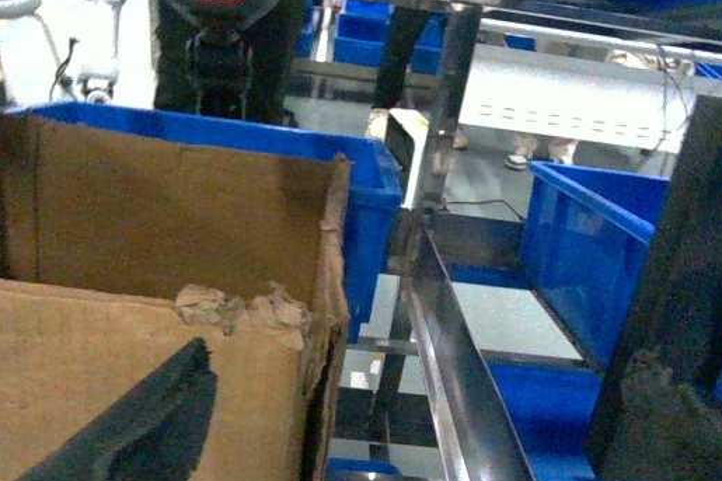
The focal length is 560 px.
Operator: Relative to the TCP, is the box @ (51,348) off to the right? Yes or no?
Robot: no
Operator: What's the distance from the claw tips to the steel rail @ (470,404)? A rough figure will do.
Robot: The straight-line distance between the gripper tips and the steel rail @ (470,404) is 409 mm.
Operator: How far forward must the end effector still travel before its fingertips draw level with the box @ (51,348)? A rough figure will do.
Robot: Looking down the gripper's axis, the fingertips are behind the box @ (51,348) by 78 mm.
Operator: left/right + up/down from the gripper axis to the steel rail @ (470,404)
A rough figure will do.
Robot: In gripper coordinates, pointing the fingers straight at the steel rail @ (470,404) calls for a shift of 75 mm to the right and 301 mm down.
